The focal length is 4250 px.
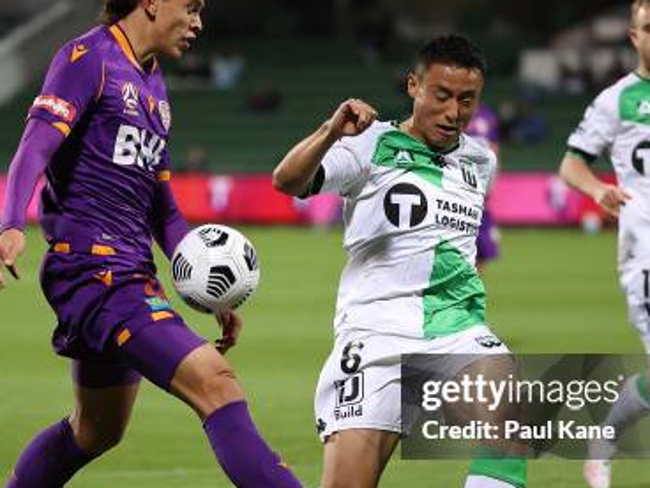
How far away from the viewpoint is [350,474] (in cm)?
1466

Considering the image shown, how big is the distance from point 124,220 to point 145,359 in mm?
787

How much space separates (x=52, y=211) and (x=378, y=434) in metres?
1.37

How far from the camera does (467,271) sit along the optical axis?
1523cm

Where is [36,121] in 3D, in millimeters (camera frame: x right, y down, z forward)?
(-960, -408, 14141)

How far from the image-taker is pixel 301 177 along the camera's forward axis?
46.4 ft

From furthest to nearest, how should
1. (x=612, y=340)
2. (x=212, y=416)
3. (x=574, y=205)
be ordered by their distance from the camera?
(x=574, y=205)
(x=612, y=340)
(x=212, y=416)

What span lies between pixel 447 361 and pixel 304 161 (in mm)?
1050

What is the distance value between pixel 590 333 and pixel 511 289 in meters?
9.79

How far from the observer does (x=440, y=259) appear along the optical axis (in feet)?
49.5

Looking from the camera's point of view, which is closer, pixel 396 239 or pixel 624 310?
pixel 396 239

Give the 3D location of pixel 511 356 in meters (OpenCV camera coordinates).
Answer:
(0.65, 0.39, 14.75)

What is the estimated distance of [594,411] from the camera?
725 inches

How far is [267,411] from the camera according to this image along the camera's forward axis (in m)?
27.9

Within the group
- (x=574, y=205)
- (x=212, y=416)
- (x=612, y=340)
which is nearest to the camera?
(x=212, y=416)

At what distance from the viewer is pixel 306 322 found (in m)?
40.3

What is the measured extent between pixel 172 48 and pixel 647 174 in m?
6.31

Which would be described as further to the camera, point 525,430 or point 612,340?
point 612,340

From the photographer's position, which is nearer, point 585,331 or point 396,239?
point 396,239

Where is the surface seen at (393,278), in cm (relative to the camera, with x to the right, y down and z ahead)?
(24, 12, 1508)

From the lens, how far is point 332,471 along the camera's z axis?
14735 millimetres

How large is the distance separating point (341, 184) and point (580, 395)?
9.53 ft

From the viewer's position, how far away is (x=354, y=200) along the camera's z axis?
1516cm
